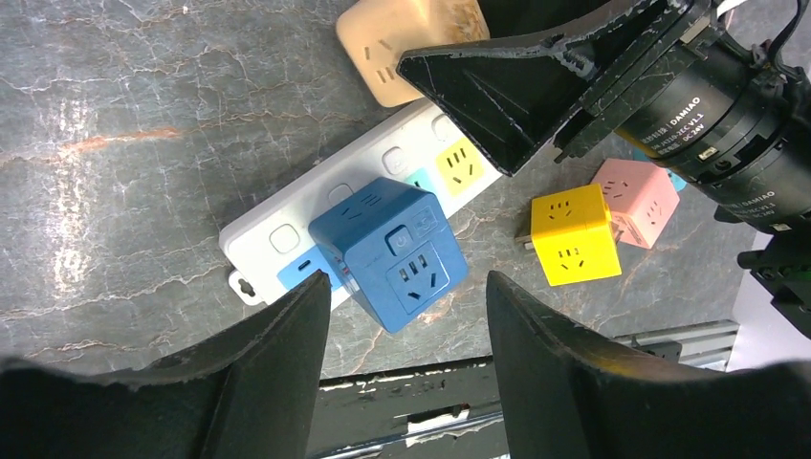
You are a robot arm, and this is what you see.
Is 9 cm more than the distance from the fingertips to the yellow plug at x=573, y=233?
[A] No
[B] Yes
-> A
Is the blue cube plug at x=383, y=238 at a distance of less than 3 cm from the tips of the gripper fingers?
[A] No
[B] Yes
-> A
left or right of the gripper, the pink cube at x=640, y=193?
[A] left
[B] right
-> B
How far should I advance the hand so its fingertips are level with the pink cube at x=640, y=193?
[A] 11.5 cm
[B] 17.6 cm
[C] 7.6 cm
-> B
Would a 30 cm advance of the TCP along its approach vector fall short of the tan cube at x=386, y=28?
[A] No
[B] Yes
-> A
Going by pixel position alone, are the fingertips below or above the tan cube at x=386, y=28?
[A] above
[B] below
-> B
